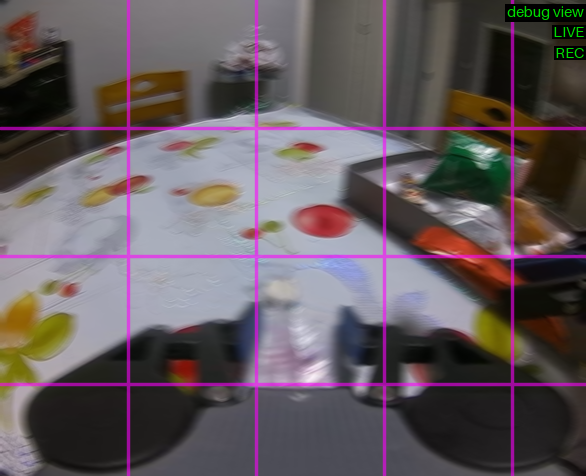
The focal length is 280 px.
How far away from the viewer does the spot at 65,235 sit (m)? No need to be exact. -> 0.2 metres
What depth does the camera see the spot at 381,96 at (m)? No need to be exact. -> 2.1 metres
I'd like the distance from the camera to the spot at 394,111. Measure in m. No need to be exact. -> 2.3 metres
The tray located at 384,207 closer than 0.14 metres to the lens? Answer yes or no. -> No
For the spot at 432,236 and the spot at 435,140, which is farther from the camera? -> The spot at 435,140
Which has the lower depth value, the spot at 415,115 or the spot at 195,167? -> The spot at 195,167
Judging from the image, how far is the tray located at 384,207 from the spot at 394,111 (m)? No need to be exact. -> 2.5 metres
